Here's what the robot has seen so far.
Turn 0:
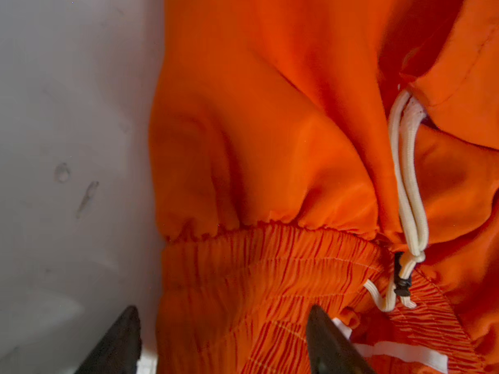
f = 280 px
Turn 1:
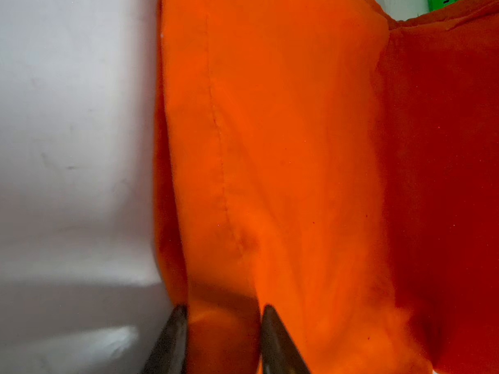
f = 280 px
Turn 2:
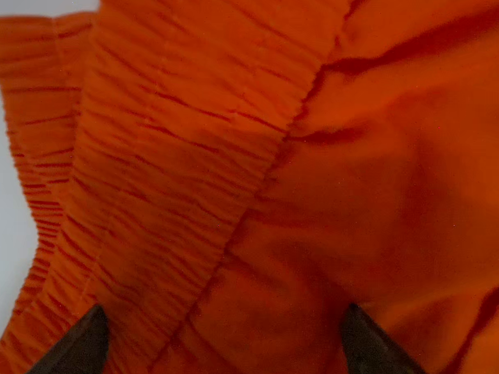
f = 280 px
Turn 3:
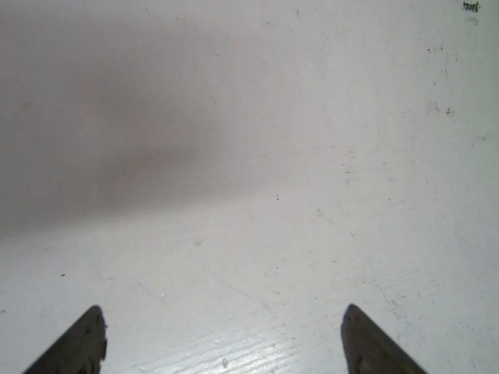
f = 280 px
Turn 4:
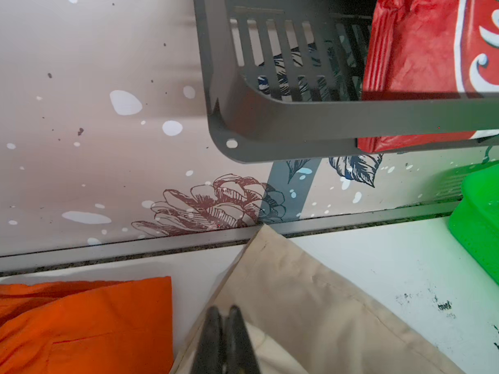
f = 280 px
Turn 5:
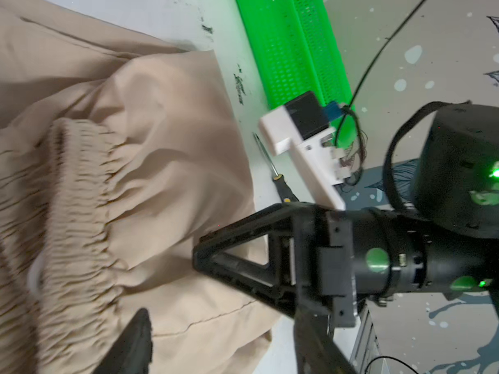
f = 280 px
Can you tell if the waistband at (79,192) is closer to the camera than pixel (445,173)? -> Yep.
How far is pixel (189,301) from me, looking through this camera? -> I'd say 190 millimeters.
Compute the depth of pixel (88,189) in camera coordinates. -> Approximately 147 millimeters.
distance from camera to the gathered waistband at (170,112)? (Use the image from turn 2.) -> About 82 millimeters from the camera.
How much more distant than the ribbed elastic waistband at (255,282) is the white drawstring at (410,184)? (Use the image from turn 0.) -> Roughly 38 millimeters.
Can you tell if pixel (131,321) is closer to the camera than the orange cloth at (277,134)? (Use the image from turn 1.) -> Yep.
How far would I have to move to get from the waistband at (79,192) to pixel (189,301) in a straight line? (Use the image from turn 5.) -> Straight line: 98 millimeters.
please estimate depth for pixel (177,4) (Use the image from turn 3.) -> Depth: 163 millimeters.
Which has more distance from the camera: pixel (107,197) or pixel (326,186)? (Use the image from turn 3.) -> Pixel (326,186) is further away.
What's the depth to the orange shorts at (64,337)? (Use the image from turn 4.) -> 319 millimeters.
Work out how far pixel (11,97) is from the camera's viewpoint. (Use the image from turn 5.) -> 158 millimeters, roughly.
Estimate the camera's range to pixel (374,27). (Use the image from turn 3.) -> I'd estimate 234 millimeters.
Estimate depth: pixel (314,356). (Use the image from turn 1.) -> Roughly 143 millimeters.
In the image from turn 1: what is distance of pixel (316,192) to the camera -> Close to 146 millimeters.
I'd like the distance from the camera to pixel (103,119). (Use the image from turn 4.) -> It's 284 millimeters away.
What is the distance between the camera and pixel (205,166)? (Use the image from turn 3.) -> The depth is 172 millimeters.
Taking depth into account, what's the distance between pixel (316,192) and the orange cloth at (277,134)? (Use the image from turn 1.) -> Roughly 40 millimeters in a straight line.
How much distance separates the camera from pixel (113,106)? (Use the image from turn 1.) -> The camera is 79 millimeters from pixel (113,106).
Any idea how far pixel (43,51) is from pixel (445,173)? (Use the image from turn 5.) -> Looks like 278 millimeters.
